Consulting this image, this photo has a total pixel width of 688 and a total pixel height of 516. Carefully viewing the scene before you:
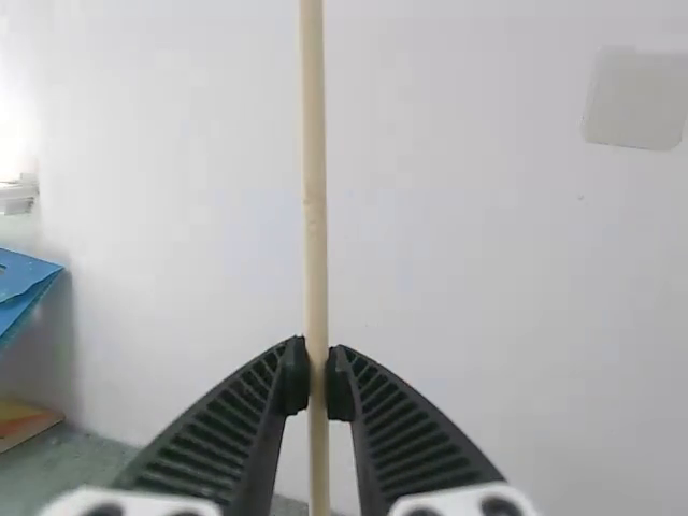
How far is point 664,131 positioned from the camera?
300 millimetres

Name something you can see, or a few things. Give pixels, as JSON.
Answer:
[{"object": "single wooden chopstick", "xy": [313, 161]}]

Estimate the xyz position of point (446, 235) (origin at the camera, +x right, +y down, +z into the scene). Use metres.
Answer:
(0.071, -0.017, 0.370)

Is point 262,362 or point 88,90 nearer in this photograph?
point 262,362

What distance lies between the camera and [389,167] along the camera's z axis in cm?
37.7

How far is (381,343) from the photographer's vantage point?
0.407 meters

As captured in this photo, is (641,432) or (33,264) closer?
(641,432)

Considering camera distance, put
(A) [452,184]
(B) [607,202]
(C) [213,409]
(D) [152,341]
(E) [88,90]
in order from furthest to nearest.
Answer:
(D) [152,341] → (E) [88,90] → (A) [452,184] → (B) [607,202] → (C) [213,409]

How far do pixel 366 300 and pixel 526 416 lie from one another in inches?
6.03

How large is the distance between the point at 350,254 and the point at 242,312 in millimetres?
127

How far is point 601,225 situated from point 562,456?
17.8cm

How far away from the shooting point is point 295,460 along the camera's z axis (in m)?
0.464

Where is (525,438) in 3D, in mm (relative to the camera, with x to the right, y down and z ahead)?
(133, 140, 379)

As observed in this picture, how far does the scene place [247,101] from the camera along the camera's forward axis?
1.341ft

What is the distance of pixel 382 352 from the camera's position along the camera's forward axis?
40.9 centimetres

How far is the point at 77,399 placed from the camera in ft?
1.825

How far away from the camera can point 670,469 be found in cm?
34.3

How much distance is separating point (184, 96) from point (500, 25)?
10.46 inches
